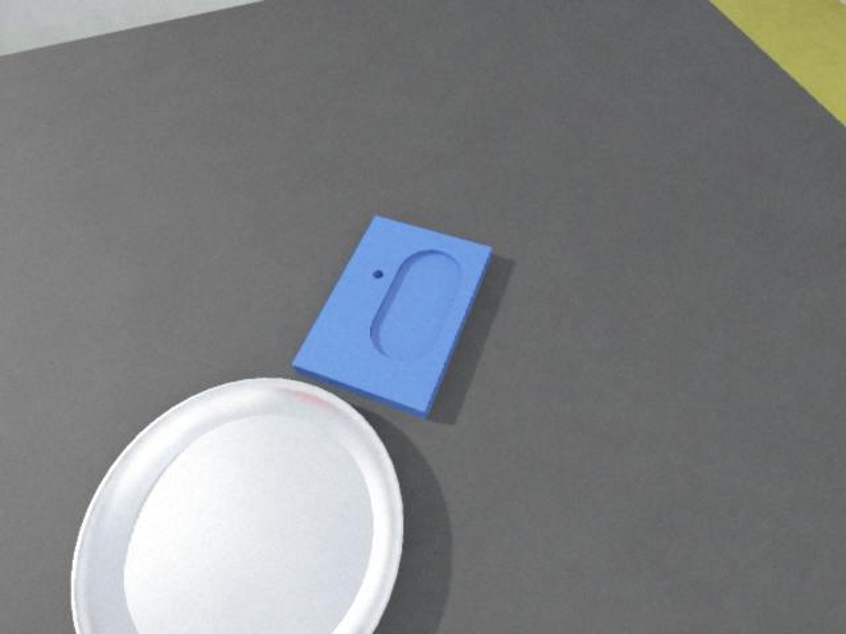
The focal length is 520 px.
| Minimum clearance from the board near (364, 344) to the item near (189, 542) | 1 cm |
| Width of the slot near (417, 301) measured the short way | 5 cm |
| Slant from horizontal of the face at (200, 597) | 0° |
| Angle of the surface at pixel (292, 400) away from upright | 53° |
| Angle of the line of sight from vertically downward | 30° |
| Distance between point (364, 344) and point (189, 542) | 16 cm |
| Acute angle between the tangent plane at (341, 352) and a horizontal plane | 0° |
